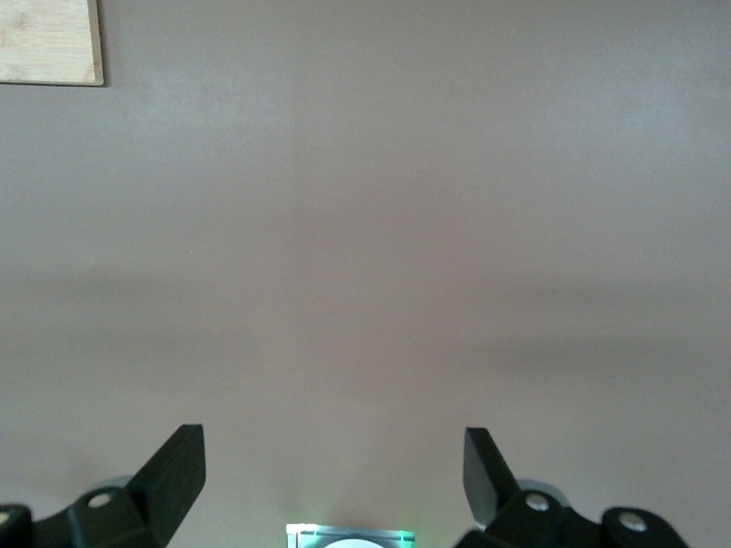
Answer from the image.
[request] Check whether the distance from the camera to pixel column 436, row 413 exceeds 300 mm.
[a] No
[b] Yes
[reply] [b] Yes
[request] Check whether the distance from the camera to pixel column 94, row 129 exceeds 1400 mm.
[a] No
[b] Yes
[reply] [a] No
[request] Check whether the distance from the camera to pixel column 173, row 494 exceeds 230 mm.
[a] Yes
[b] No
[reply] [b] No
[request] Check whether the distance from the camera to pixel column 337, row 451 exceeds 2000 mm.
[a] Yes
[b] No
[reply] [b] No
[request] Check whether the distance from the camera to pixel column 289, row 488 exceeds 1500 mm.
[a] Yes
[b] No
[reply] [b] No
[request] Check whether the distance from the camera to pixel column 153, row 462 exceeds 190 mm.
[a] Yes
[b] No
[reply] [b] No
